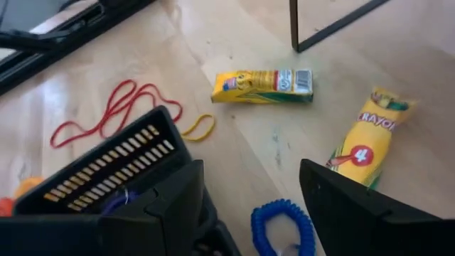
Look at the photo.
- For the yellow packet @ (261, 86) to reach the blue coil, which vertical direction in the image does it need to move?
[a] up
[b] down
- [b] down
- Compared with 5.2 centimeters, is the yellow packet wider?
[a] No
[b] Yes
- [a] No
